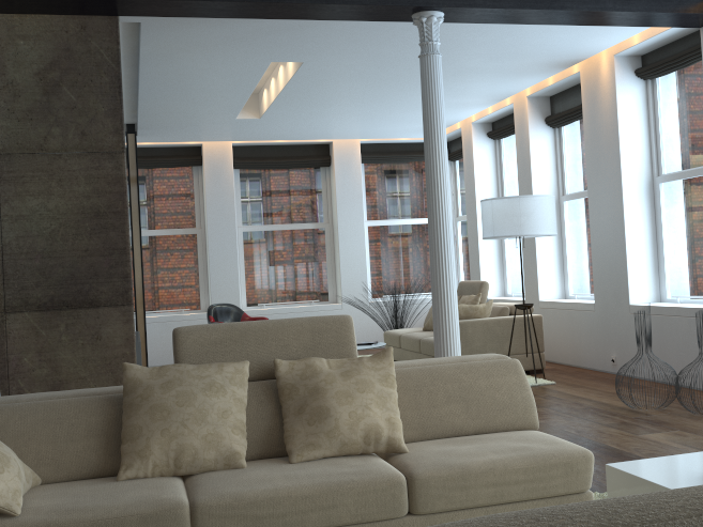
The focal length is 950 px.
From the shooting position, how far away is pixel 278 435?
3.97 metres

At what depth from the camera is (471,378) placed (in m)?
4.25

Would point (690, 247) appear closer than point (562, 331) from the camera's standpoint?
Yes

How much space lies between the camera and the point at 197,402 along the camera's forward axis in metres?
3.82

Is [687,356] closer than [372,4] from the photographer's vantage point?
No

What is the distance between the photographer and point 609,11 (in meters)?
6.66

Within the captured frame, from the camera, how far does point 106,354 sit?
6286mm

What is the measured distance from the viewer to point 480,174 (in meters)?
12.4

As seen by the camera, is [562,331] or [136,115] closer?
[562,331]

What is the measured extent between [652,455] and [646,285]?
144 inches

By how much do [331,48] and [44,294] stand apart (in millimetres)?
3158

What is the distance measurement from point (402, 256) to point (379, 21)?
7.23 meters

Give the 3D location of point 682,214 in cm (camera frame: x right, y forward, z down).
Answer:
(294, 826, -44)

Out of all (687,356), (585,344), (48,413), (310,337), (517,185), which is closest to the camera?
(48,413)

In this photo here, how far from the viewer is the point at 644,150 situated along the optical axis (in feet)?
28.5

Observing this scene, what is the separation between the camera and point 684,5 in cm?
680

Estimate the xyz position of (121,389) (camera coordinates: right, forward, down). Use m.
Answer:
(-0.96, 4.09, 0.53)

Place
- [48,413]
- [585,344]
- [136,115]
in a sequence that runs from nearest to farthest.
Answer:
1. [48,413]
2. [585,344]
3. [136,115]

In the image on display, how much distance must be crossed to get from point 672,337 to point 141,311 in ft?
20.9

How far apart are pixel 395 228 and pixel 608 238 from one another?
216 inches

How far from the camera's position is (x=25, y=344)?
6.18 m

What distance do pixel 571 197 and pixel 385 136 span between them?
145 inches

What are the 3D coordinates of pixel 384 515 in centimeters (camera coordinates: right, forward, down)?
(12, 351, 93)
